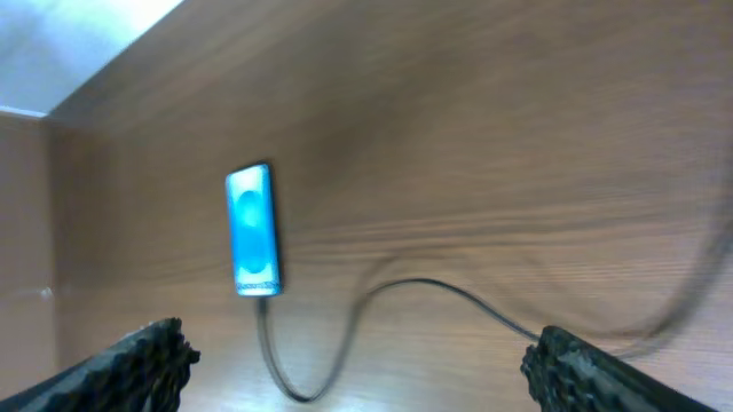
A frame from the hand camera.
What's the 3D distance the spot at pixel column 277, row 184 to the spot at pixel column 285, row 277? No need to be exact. Roughly 0.11 m.
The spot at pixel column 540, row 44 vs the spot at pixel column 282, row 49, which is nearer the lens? The spot at pixel column 540, row 44.
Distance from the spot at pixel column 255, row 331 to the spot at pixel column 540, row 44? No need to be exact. Roughly 0.43 m.
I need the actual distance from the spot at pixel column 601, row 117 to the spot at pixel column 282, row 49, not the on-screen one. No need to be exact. Roughly 0.35 m.
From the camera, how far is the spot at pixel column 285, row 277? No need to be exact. Roughly 0.43 m.
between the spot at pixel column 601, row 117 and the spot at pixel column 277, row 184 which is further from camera The spot at pixel column 277, row 184.
